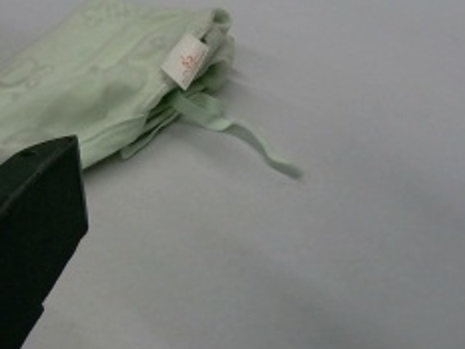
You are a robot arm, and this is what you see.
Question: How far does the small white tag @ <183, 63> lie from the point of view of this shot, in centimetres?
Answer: 20.7 cm

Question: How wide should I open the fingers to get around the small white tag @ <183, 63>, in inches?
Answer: 0.7 in

